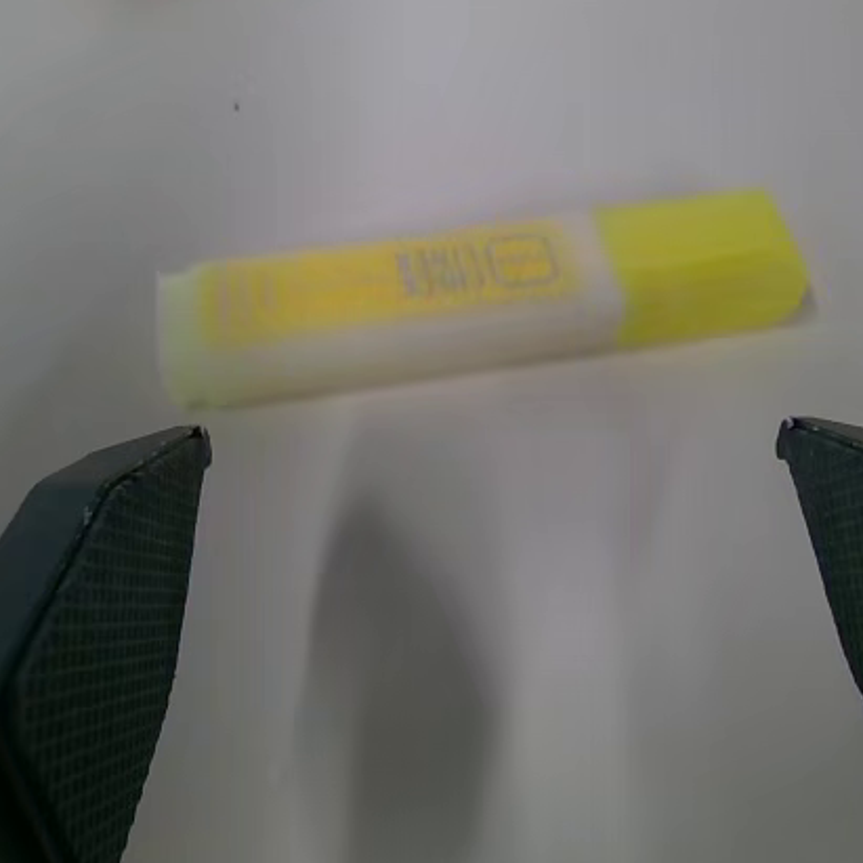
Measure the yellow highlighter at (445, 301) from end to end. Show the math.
Real size ≈ 10.3 cm
Endpoints: (160, 342), (796, 252)
Size in the image = √((796 − 160)² + (342 − 252)²) = 642 px
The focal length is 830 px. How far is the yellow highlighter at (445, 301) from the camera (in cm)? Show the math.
Distance from the camera = focal length × real size ÷ size in the image = 830 × 10.3 ÷ 642 = 13.3 cm
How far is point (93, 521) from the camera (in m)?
0.069
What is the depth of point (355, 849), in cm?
10.5
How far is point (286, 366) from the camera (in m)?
0.130
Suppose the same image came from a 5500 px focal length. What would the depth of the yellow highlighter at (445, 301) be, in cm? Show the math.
Distance from the camera = focal length × real size ÷ size in the image = 5500 × 10.3 ÷ 642 = 88.2 cm
